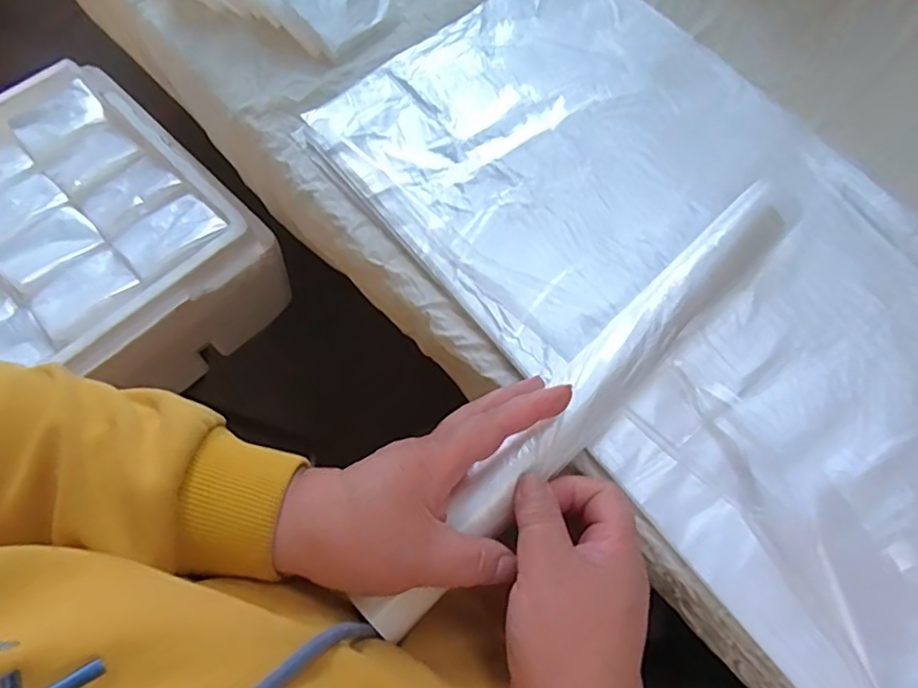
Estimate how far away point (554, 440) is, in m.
0.346
